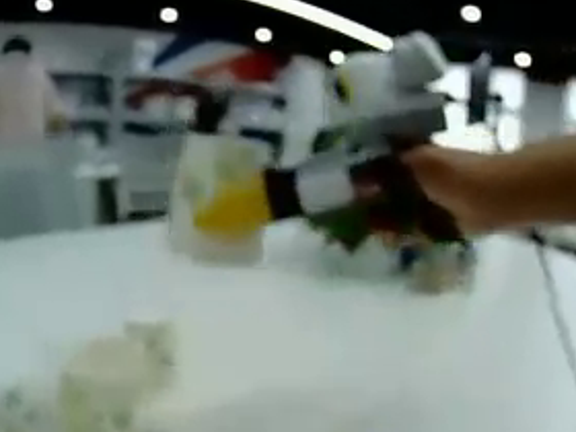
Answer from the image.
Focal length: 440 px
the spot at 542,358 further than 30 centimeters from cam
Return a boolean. true
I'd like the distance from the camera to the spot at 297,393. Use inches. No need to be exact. It's roughly 18 inches from the lens.
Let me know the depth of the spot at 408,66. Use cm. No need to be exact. 28 centimeters or so.
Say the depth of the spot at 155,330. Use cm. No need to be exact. It's roughly 40 centimeters from the lens.
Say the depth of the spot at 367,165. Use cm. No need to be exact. I'd say 28 centimeters.
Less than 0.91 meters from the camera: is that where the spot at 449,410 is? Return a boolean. true
